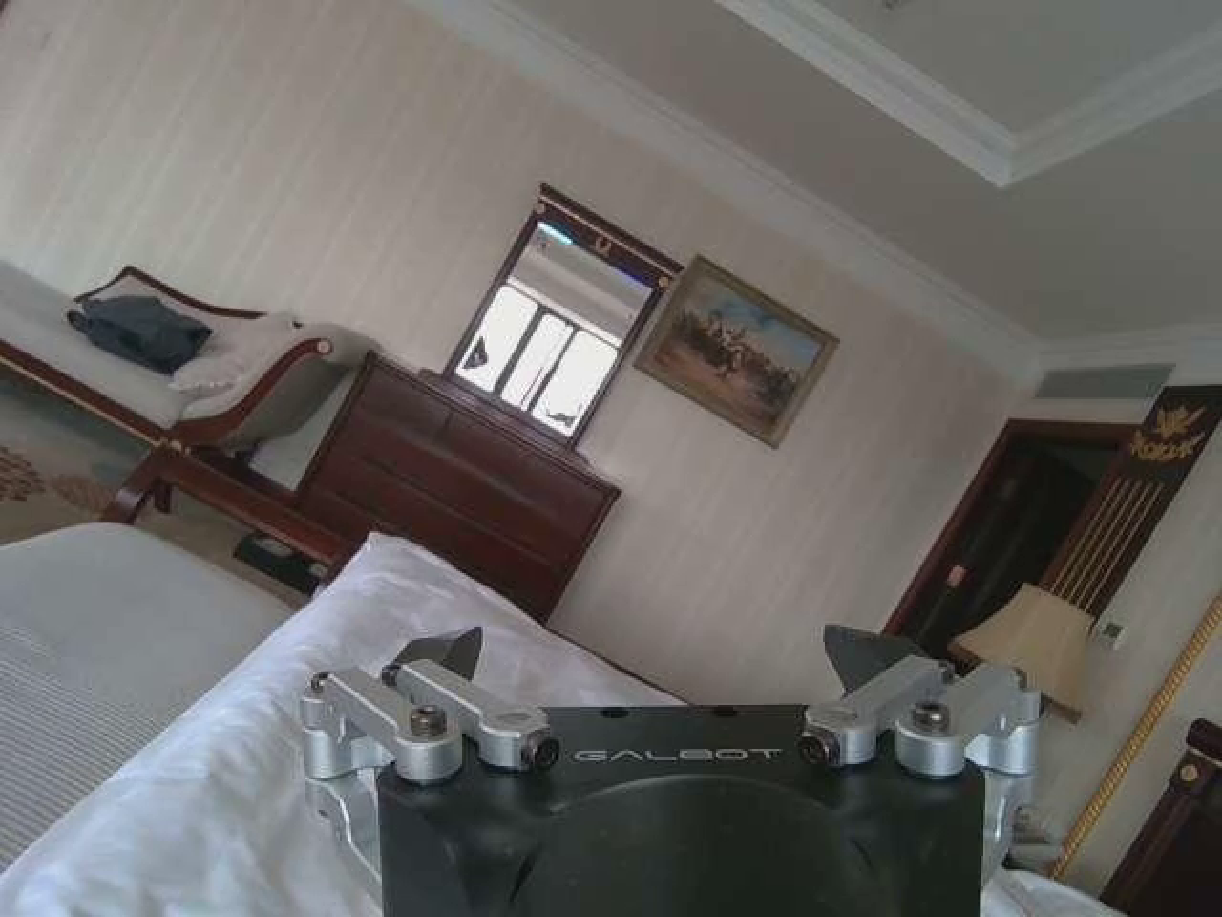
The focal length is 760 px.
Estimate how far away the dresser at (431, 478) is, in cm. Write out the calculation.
Actual size ≈ 112.8 cm
Endpoints: (333, 426), (580, 559)
Apparent size = sqrt((580 - 333)^2 + (559 - 426)^2) = 281 px
Depth = focal length * actual size / apparent size = 760 * 112.8 / 281 = 305.1 cm
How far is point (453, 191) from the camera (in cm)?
340.3
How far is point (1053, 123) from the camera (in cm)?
237.4
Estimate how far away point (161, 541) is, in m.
1.461
